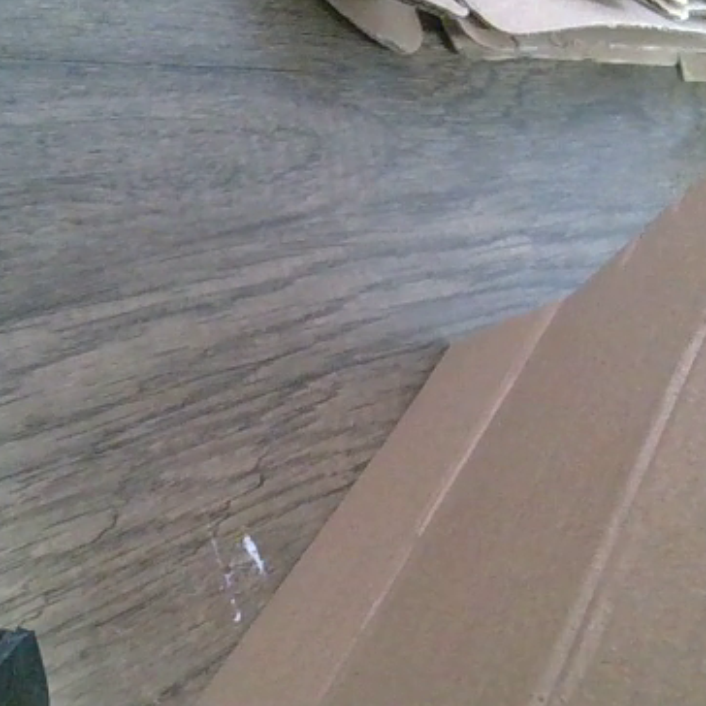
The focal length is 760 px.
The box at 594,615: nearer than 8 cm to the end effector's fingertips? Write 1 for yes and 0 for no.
1
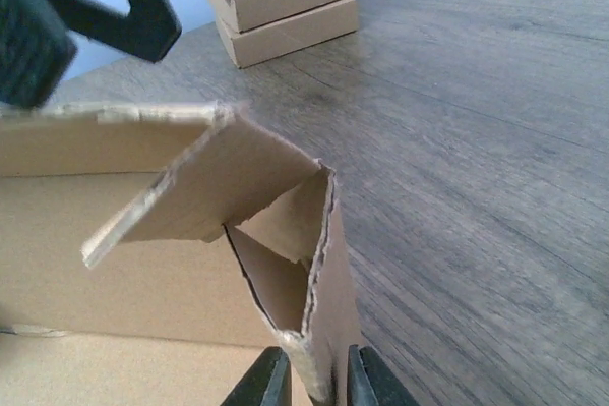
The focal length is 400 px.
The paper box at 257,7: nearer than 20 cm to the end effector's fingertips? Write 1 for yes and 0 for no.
0
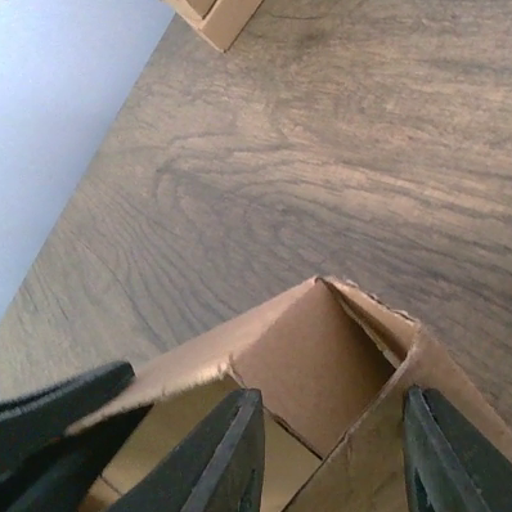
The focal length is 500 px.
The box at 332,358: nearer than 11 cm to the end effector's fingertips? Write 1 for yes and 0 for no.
1
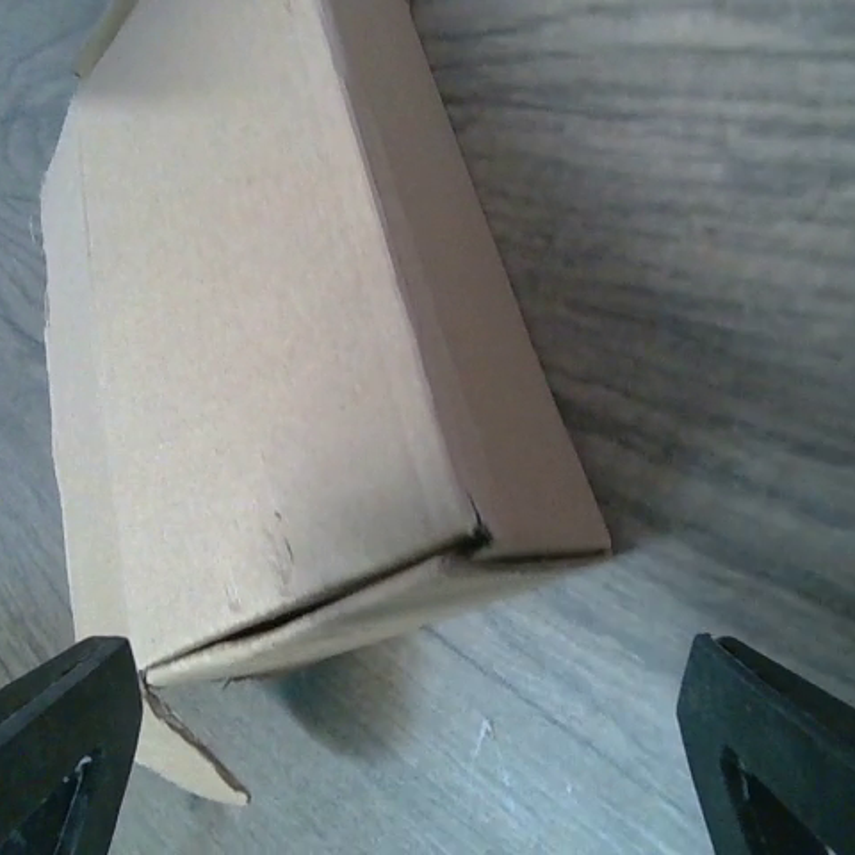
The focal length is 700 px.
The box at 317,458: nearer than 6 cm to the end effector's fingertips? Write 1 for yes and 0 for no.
1
